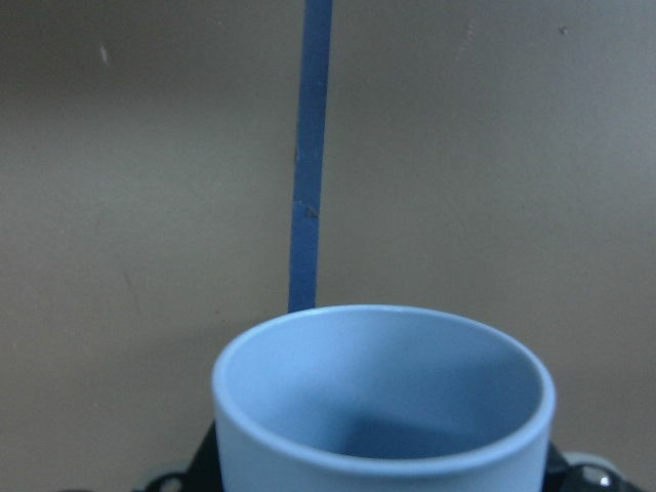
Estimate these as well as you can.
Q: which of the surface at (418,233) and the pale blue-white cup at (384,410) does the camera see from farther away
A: The surface at (418,233)
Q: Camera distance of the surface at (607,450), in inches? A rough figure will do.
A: 7 in
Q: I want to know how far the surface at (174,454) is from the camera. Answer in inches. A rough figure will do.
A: 7 in
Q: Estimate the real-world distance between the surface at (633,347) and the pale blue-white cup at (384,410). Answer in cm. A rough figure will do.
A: 11 cm
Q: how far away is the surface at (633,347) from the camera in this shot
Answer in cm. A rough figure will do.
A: 19 cm
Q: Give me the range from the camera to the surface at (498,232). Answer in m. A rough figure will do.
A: 0.18 m
